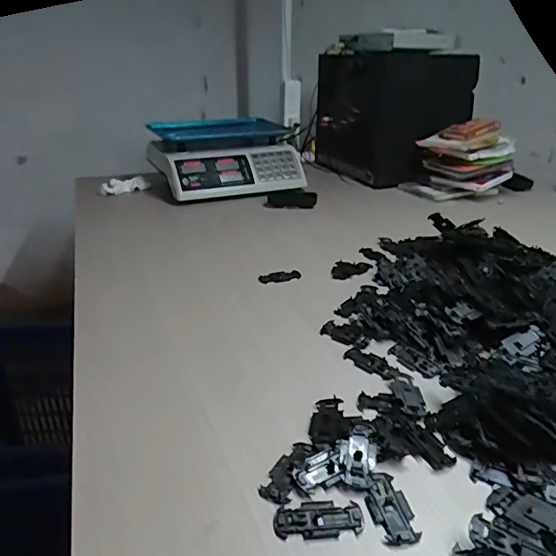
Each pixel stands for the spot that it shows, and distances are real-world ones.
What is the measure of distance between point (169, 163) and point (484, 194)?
74.5 cm

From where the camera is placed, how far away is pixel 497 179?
1153mm

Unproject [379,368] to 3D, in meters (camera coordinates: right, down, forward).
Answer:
(0.113, 0.101, 0.555)

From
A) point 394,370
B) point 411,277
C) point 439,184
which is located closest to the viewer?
point 394,370

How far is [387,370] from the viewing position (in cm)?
55.0

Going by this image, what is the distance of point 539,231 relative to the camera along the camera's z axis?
1.062m

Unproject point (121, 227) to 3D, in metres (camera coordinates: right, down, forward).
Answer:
(-0.371, -0.120, 1.180)

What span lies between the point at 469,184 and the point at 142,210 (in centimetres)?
77.8

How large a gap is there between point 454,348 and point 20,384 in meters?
1.143

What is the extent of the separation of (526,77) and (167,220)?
1775mm

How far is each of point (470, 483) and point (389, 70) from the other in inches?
39.19

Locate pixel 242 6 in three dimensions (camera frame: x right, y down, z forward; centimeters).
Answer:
(-11.6, -88.4, 162.5)

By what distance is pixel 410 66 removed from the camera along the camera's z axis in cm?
114.4

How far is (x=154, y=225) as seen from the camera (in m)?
1.205

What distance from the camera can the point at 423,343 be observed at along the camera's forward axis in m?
0.586

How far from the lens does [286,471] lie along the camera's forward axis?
1.366 ft

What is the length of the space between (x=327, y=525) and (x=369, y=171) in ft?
3.355

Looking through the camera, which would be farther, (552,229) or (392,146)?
(392,146)

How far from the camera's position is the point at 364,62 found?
121.0 centimetres

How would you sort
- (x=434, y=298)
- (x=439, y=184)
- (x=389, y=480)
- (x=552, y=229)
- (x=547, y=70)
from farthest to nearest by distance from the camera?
(x=547, y=70) > (x=439, y=184) > (x=552, y=229) > (x=434, y=298) > (x=389, y=480)

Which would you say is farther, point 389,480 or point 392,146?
point 392,146

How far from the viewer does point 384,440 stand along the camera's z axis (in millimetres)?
443

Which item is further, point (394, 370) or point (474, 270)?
point (474, 270)
